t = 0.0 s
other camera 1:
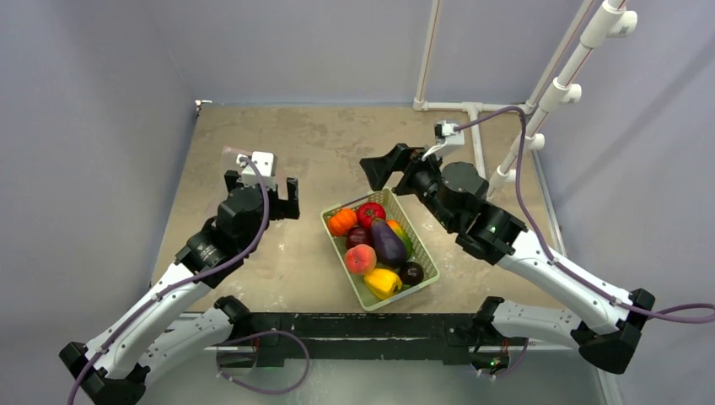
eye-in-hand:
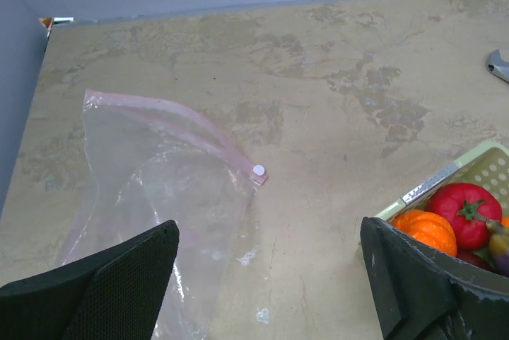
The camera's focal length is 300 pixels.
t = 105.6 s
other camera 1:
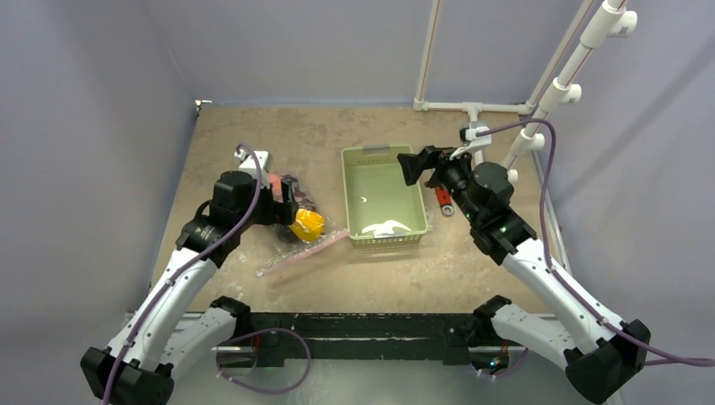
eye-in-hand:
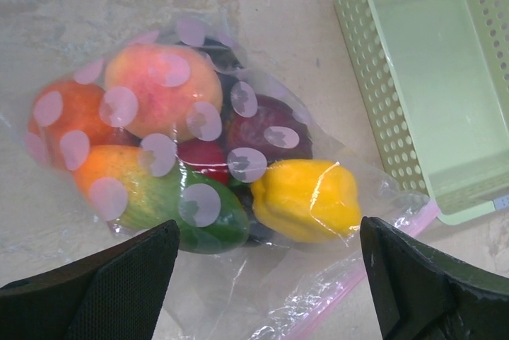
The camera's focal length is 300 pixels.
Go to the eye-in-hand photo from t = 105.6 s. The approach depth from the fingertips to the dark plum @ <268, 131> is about 0.09 m.
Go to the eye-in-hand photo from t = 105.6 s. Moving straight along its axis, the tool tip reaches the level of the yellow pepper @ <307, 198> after 0.06 m.
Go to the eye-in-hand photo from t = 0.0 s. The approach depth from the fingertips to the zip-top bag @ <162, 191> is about 0.18 m.
